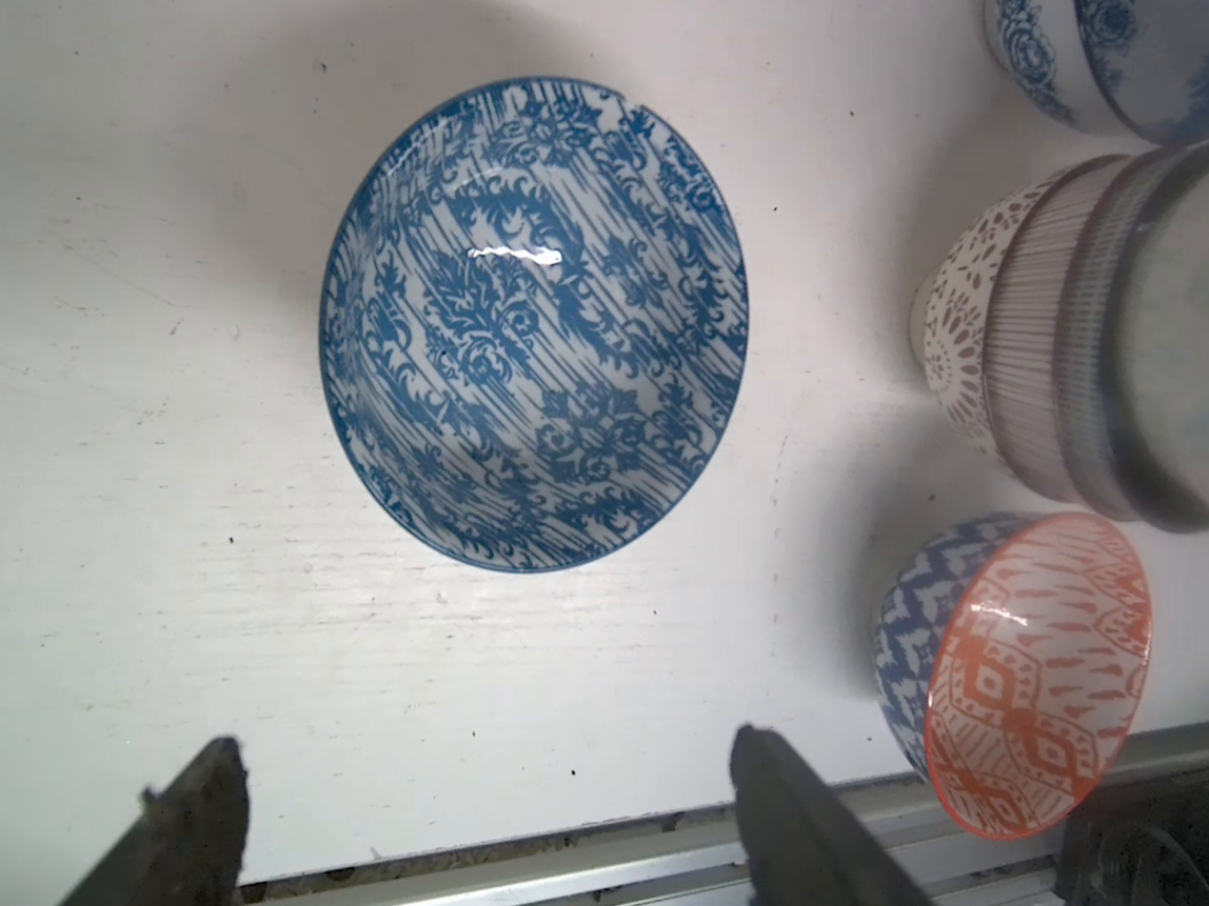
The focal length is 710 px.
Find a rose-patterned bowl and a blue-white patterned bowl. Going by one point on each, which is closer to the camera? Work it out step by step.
Rose-patterned bowl: at (1014, 613), depth ≈ 30.8 cm
Blue-white patterned bowl: at (537, 310), depth ≈ 22.9 cm
Depths: 22.9 < 30.8
Closer to the camera: blue-white patterned bowl
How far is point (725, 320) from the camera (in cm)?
20.1
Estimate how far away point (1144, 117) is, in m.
0.27
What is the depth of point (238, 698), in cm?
22.1
